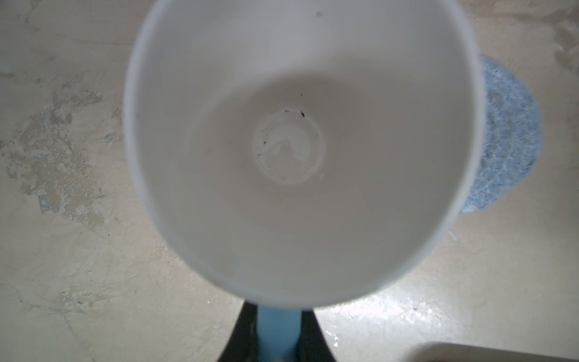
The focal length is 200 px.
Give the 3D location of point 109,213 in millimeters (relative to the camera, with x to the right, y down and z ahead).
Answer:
(-157, 34, 190)

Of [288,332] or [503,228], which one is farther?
[503,228]

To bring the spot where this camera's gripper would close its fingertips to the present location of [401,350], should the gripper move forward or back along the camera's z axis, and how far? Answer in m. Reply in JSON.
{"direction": "forward", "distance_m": 0.067}

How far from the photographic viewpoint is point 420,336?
15.8 cm

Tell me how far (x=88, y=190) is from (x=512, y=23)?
0.361 m

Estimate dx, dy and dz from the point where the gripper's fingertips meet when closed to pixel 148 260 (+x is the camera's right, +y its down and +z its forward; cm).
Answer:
(-11.9, 2.3, 9.3)

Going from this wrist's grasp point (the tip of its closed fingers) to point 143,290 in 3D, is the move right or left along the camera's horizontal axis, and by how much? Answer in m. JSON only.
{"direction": "left", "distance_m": 0.125}

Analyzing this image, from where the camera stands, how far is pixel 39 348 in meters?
0.211

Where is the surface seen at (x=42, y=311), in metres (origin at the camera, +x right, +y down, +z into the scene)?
(-0.241, 0.132, 0.208)

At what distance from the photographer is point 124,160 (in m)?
0.185

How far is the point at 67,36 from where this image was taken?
18.6 centimetres

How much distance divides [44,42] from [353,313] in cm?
35.9

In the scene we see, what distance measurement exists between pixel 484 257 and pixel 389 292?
0.235ft

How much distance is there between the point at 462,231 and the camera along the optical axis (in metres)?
0.150

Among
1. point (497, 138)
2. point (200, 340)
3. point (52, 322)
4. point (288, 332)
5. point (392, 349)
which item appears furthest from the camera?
point (52, 322)

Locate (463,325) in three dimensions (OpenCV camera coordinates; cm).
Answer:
(14.1, 10.7, 15.4)

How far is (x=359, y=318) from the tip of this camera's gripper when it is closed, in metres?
0.113

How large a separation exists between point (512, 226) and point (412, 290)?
0.082m

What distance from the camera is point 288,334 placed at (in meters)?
0.060

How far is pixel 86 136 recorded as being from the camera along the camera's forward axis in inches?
7.43

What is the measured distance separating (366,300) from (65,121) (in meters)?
0.308

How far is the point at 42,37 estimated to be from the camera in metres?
0.189

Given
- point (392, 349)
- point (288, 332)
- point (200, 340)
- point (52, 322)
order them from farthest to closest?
point (52, 322), point (200, 340), point (392, 349), point (288, 332)

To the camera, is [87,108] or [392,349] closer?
[392,349]

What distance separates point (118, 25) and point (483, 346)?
1.259 ft

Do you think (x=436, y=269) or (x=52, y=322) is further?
(x=52, y=322)

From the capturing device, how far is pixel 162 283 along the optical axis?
18.7 centimetres
